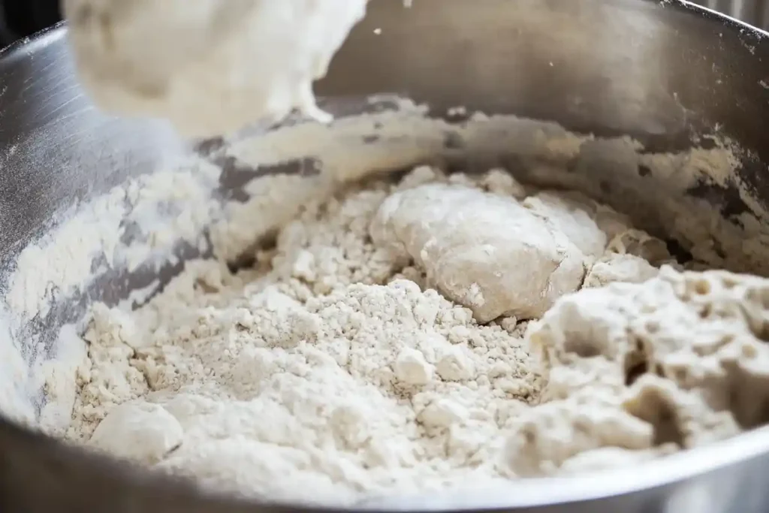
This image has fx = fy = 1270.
Is the camera closer to point (462,368) than to point (508,158)? Answer in JSON.
=> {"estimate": true}
Which of the two, point (52,409) or point (494,95), is further from the camera? Answer in JSON.
=> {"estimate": "point (494,95)"}
Camera-to-dough lump located at (490,246) range? [centimeters] Answer in JSON.
=> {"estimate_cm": 49.1}
